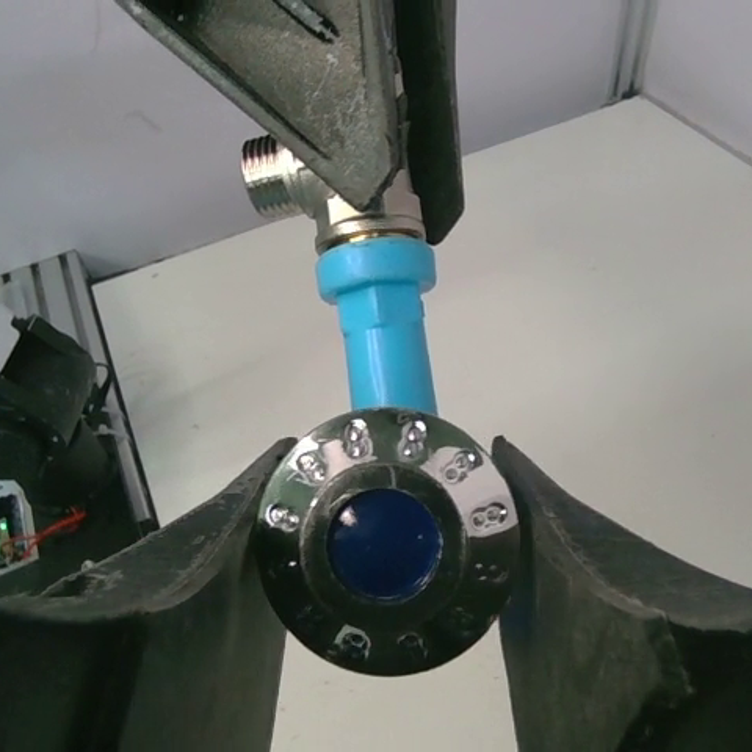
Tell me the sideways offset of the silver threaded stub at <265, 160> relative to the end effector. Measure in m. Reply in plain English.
0.029 meters left, more or less.
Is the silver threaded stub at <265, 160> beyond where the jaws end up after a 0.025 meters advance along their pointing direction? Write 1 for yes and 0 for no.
1
